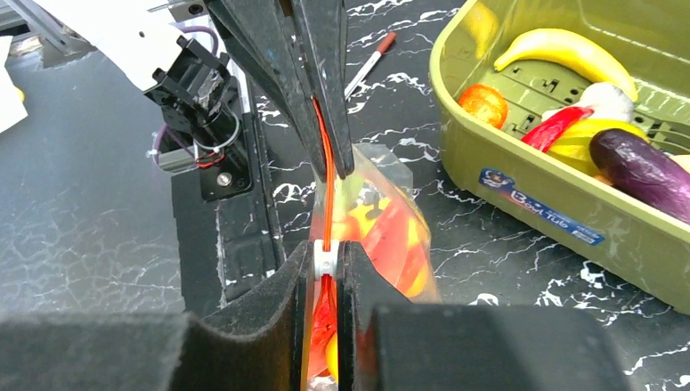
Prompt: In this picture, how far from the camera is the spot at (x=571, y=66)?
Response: 46.6cm.

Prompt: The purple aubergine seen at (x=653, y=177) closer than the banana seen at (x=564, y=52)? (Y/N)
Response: Y.

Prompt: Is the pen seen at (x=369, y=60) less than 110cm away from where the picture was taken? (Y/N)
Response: Y.

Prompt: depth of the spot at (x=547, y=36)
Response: 46.3cm.

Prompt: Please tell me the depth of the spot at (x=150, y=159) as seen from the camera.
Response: 55.2cm.

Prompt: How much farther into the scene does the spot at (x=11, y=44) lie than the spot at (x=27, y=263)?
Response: 19.0cm.

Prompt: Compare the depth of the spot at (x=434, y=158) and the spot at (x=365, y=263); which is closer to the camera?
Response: The spot at (x=365, y=263).

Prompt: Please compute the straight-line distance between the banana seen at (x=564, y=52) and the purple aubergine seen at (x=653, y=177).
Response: 20.4cm.

